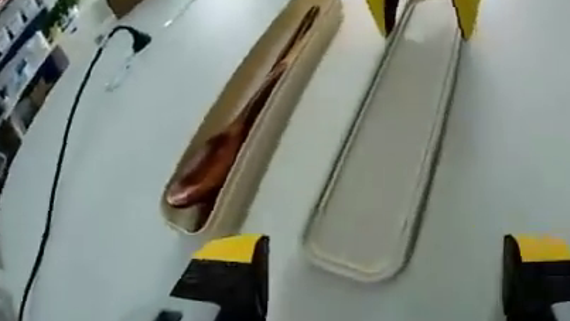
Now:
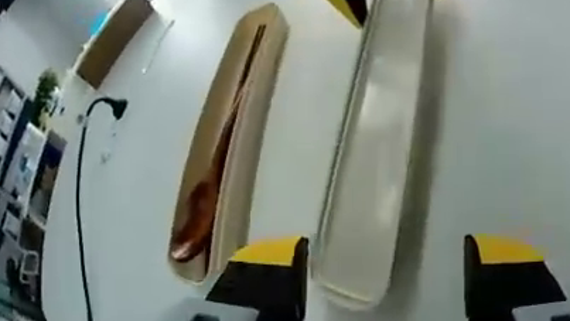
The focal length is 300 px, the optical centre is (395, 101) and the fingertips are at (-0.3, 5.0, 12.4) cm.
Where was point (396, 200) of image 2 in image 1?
[416, 195]
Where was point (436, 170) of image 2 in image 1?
[438, 181]
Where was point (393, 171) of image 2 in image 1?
[407, 170]
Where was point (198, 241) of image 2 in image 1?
[201, 191]
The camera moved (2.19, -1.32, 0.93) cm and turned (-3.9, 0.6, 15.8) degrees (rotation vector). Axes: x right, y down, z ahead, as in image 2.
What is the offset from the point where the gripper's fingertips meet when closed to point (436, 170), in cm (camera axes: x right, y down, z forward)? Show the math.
In image 1: (438, 181)
Lens distortion: too large to triangulate
Depth by eye ≈ 14.7 cm
Right of the camera = (x - centre x) * depth / focal length = (436 - 395) * 14.7 / 300 = 2.0 cm
Down from the camera = (y - centre y) * depth / focal length = (170 - 101) * 14.7 / 300 = 3.4 cm
From the fingertips = (right, down, depth) - fingertips = (2.0, 3.4, 14.7) - (-0.3, 5.0, 12.4) = (2.3, -1.6, 2.3) cm
If I closed now, would that point be between the fingertips? no
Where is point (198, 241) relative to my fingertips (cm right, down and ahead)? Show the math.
In image 1: (201, 191)
Lens distortion: too large to triangulate
Depth by eye ≈ 13.6 cm
Right of the camera ≈ -11.8 cm
Down from the camera ≈ 8.4 cm
From the fingertips = (right, down, depth) - fingertips = (-11.8, 8.4, 13.6) - (-0.3, 5.0, 12.4) = (-11.5, 3.4, 1.2) cm
If I closed now, would that point be between the fingertips? no
